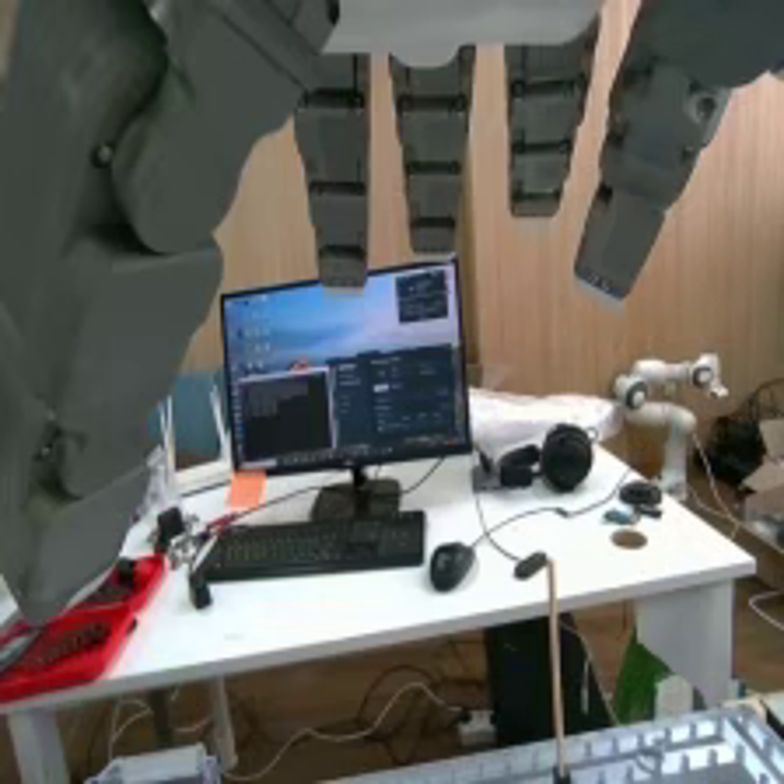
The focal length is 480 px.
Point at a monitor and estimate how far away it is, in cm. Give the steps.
Position in the image: (316, 376)
Edge pixels: (230, 391), (463, 368)
Span in the image = √((463 - 230)² + (391 - 368)²) = 234 px
True span ≈ 53.5 cm
Depth = focal length · true span / span in the image = 480 · 53.5 / 234 = 109.7 cm
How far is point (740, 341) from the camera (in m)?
2.875
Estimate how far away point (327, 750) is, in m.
1.570
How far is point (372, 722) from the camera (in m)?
1.642
